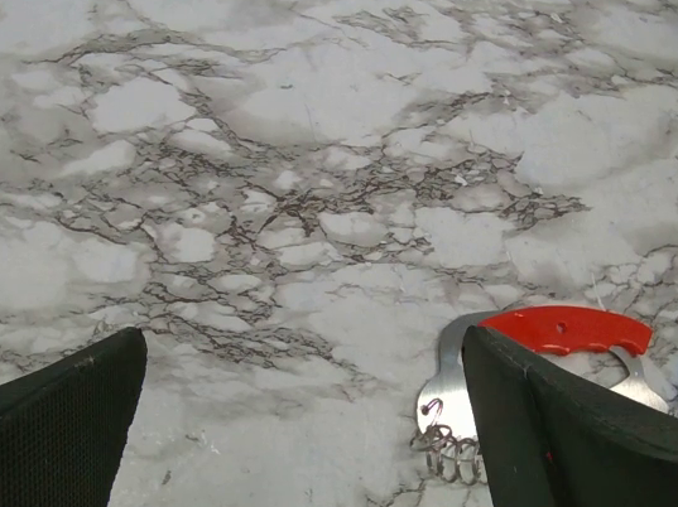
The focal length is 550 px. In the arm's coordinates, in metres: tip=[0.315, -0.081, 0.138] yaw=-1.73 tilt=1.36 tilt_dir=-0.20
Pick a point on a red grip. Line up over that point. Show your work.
Red grip: pixel (558, 329)
Going straight down, the gripper lands at: (258, 429)
Offset right in the image ≈ 0.167 m
Offset up in the image ≈ 0.060 m
Image right, in the arm's axes = (cos(yaw), sin(yaw)) = (cos(-1.73), sin(-1.73)) = (-0.159, -0.987)
Image up, in the arm's axes = (-sin(yaw), cos(yaw)) = (0.987, -0.159)
Move = offset right × image right + offset up × image up = 0.167 × (-0.159, -0.987) + 0.060 × (0.987, -0.159) = (0.033, -0.174) m
Goal = tip + move = (0.315, -0.081) + (0.033, -0.174) = (0.348, -0.255) m
Length of the move = √(0.033² + (-0.174)²) = 0.177 m
Lined up before the move (within 0.02 m)? 0.177 ≥ 0.02, so no
